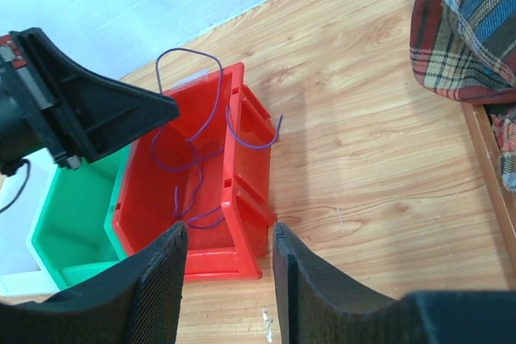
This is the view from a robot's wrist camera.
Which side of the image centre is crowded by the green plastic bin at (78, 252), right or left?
left
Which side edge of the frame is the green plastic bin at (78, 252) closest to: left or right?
left
